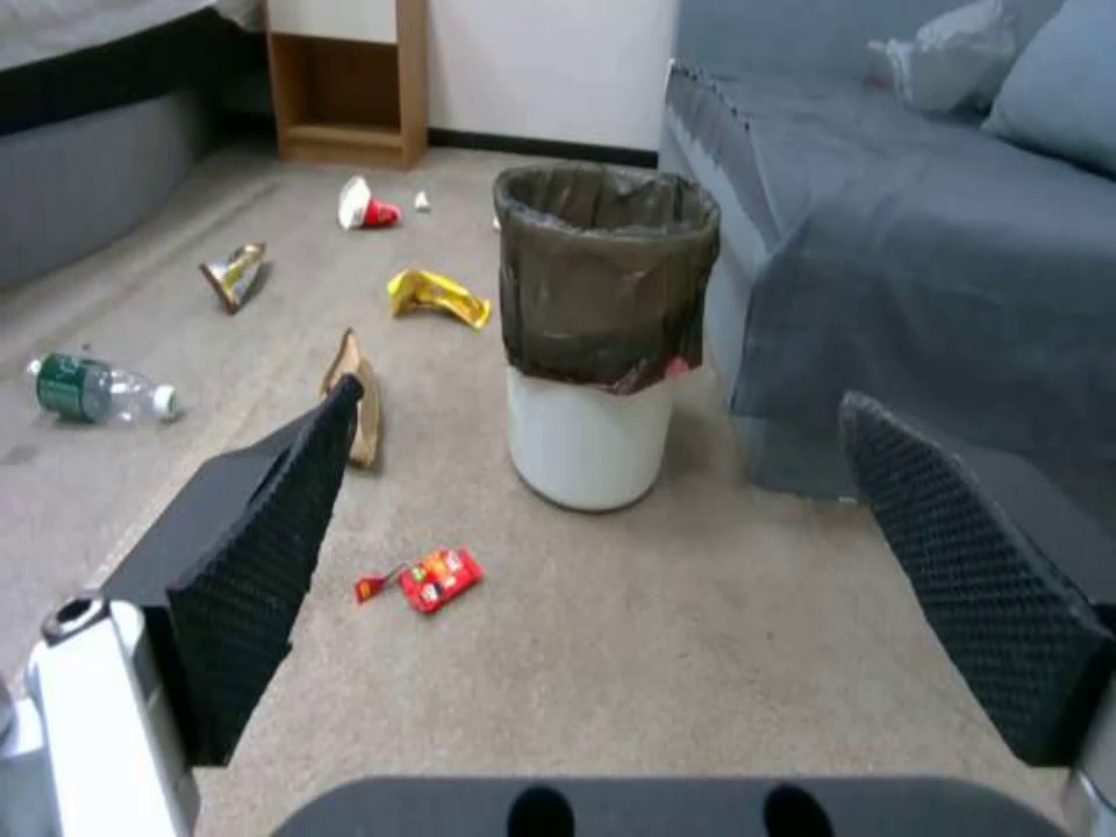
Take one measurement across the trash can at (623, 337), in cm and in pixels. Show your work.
True size ≈ 21.1 cm
Opposite edges: (503, 337), (701, 337)
Size in pixels = 701 − 503 = 198 px
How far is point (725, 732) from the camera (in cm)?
46.7
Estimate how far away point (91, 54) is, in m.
1.048
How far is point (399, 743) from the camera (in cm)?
43.8
